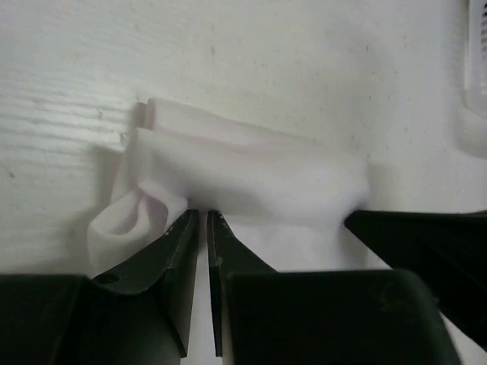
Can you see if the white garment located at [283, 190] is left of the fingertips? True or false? false
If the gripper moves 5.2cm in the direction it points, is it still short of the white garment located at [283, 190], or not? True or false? false
